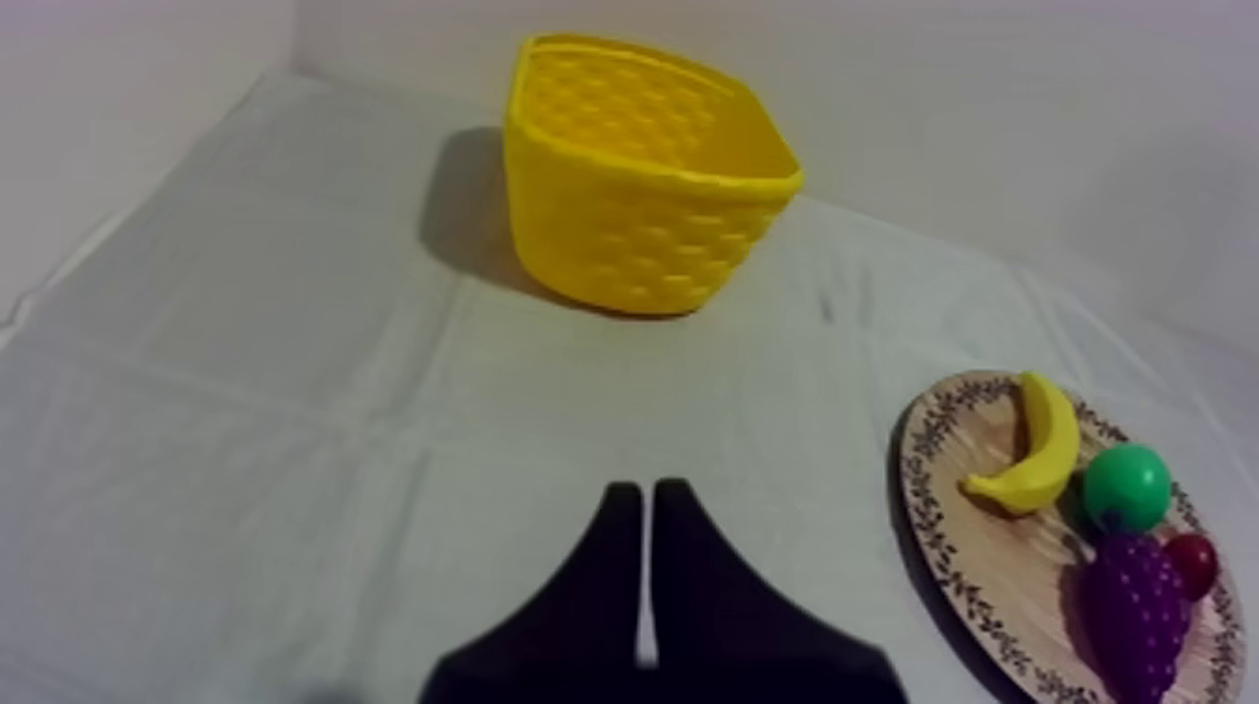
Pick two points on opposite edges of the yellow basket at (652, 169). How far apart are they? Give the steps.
Physical span ≈ 16.9 cm
Edge pixels: (506, 153), (781, 209)
Apparent span = √((781 - 506)² + (209 - 153)²) = 281 px
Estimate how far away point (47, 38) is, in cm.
30.0
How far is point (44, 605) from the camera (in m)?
0.221
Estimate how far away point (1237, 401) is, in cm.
67.2
